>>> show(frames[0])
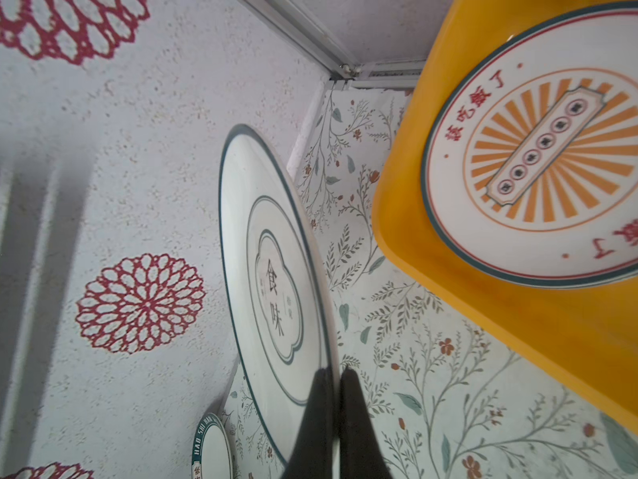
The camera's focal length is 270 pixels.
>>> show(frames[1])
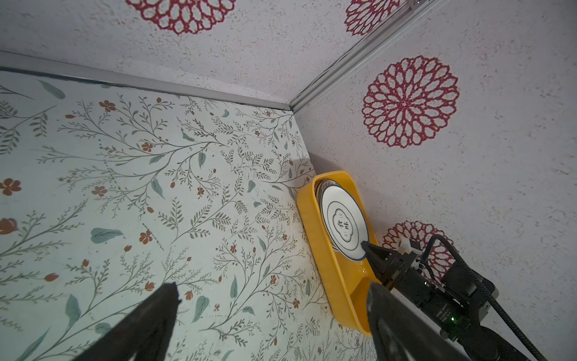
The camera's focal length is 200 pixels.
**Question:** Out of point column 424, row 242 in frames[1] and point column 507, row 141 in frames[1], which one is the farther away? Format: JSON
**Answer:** {"answer": "point column 424, row 242 in frames[1]"}

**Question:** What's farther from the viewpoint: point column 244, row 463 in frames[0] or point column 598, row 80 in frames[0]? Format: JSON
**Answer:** {"answer": "point column 244, row 463 in frames[0]"}

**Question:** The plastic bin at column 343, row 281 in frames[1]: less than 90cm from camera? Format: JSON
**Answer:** {"answer": true}

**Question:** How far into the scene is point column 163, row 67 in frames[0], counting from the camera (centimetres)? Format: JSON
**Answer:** {"answer_cm": 36.1}

